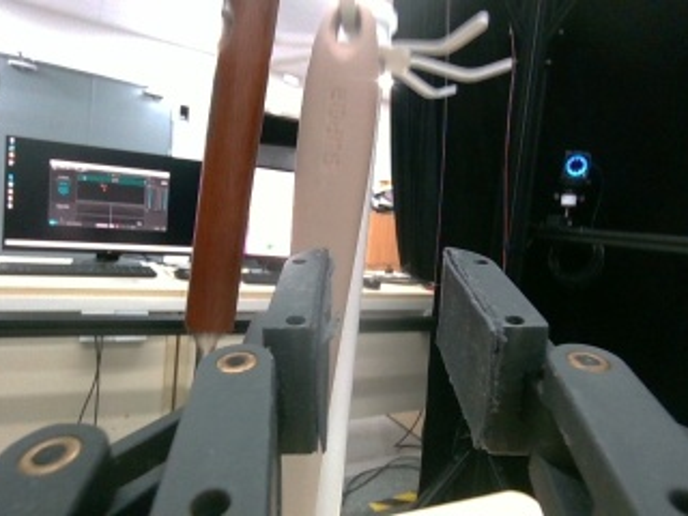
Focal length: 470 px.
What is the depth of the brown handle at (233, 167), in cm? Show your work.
Real size ≈ 1.7 cm
Opposite edges: (202, 163), (253, 171)
Apparent size = √((253 - 202)² + (171 - 163)²) = 52 px
Distance = focal length · real size / apparent size = 470 · 1.7 / 52 = 15.4 cm
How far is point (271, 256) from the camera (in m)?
1.801
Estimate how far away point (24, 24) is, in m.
3.532
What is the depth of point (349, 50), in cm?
13.5
